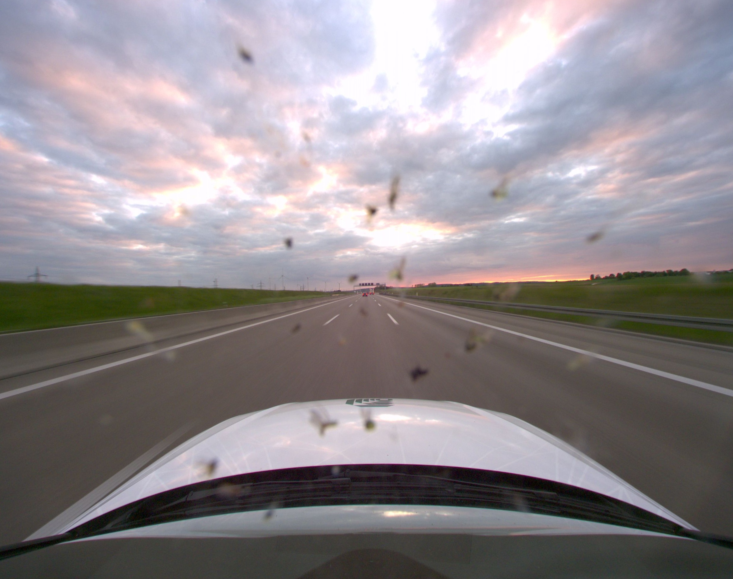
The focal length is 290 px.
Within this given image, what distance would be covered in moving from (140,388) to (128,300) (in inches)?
1623

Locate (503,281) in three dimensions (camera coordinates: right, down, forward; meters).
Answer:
(12.68, -0.72, 26.61)

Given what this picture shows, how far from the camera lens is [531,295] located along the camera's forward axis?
20916 millimetres

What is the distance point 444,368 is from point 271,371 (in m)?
3.34

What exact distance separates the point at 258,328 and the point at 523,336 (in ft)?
34.1

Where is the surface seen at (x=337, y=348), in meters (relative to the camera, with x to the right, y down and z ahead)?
(-0.77, 1.57, 7.68)

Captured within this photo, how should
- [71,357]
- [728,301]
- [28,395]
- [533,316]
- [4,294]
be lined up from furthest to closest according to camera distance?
[4,294]
[533,316]
[728,301]
[71,357]
[28,395]

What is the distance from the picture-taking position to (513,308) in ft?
61.1

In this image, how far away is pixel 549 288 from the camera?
19133mm

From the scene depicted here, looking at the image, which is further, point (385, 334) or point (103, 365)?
point (385, 334)

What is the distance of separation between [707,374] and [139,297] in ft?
162

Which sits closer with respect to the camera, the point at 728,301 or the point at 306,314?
the point at 728,301

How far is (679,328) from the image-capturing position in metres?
8.92

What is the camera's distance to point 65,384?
4.98 m

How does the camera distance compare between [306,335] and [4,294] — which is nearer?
[306,335]

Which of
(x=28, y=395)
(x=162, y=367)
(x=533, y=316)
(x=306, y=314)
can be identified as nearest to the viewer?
(x=28, y=395)

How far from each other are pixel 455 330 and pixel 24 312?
34824 mm

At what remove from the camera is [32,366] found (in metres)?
5.81

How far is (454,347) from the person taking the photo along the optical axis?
7585mm

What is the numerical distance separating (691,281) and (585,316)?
375 cm

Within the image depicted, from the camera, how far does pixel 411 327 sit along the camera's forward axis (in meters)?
12.0

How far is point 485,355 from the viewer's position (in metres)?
6.66

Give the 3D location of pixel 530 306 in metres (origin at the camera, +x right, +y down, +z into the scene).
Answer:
(8.80, 0.89, 15.47)
